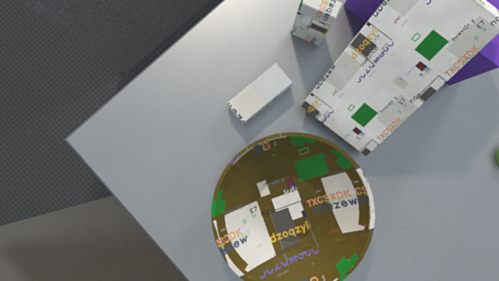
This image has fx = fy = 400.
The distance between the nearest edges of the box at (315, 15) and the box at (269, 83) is 0.03 metres.
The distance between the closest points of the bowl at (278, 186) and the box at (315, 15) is 0.08 metres.
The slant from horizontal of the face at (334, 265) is 47°.
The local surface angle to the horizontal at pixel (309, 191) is 1°.
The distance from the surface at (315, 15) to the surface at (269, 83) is 0.07 metres.
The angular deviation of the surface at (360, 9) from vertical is 0°.
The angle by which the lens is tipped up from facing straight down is 3°.
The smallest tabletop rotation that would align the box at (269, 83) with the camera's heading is 51°.
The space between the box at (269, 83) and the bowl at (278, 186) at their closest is 0.02 metres.
